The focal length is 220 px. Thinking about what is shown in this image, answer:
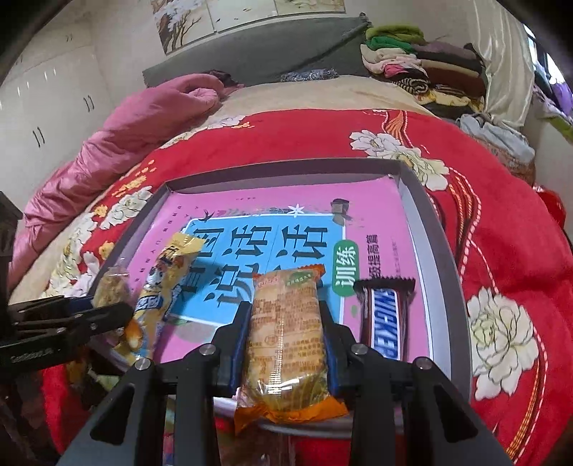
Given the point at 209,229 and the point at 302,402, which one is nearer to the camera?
the point at 302,402

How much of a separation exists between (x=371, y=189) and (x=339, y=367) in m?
0.18

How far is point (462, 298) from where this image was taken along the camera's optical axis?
9.1 centimetres

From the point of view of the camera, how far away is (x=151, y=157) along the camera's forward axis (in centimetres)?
45.2

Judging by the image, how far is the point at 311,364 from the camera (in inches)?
3.20

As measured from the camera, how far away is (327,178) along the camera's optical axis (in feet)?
0.73

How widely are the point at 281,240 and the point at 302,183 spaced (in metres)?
0.08

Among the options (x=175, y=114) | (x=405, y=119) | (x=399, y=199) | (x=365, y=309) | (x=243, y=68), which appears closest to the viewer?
(x=365, y=309)

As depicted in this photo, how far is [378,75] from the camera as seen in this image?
1.07 m

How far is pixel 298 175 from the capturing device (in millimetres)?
231

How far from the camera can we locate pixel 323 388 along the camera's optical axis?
76 mm

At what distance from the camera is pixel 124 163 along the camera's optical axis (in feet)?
1.71

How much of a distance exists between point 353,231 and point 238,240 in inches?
3.98

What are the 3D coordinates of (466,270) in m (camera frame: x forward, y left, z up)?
(0.126, -0.141, -0.015)

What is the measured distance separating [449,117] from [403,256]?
4.996 ft

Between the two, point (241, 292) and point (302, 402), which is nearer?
point (302, 402)

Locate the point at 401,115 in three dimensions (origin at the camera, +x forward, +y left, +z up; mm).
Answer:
(374, -264, 306)
